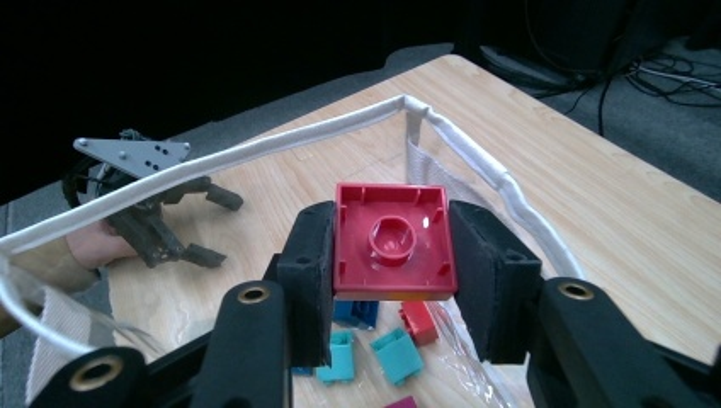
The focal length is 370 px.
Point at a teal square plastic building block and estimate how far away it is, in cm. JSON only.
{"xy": [393, 347], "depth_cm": 29.8}
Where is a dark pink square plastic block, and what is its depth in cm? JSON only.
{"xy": [393, 266], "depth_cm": 9.6}
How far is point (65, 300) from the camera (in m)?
0.205
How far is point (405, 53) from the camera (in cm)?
170.5
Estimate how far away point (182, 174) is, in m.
0.197
